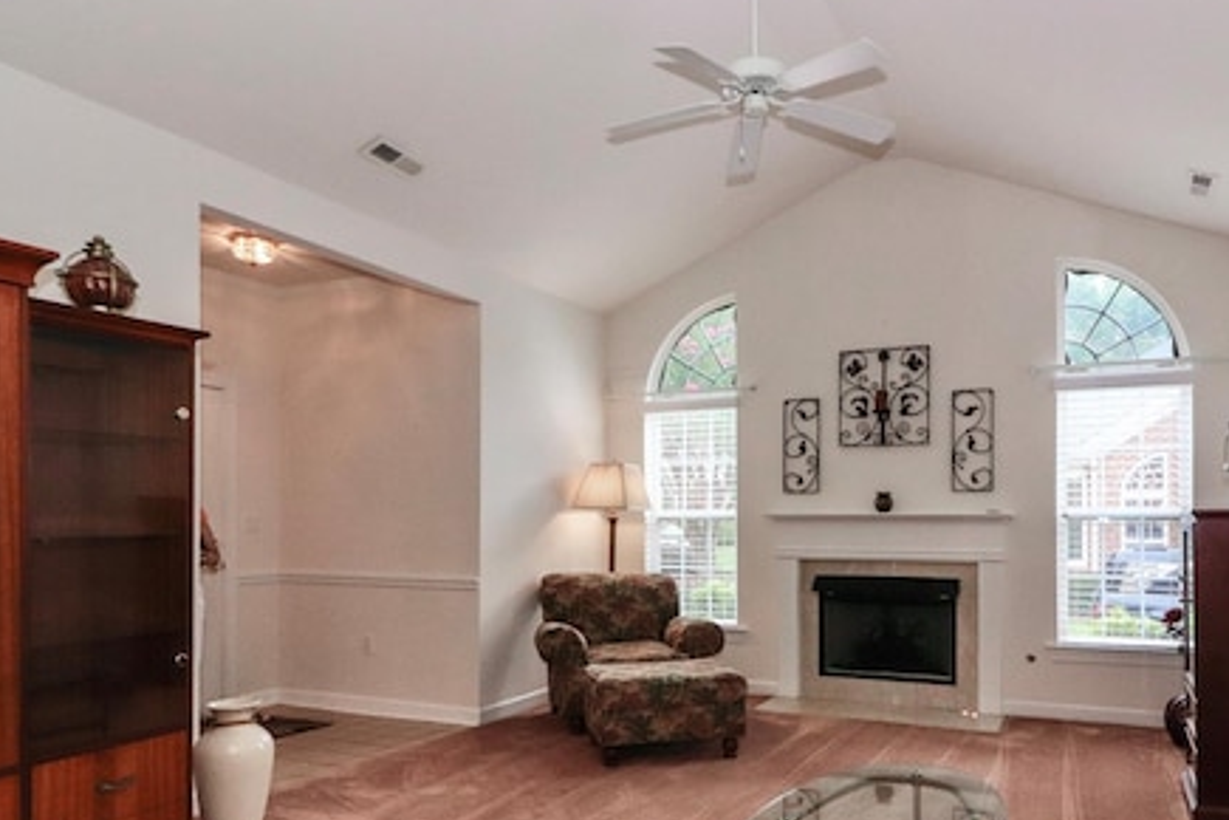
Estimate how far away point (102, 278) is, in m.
2.885
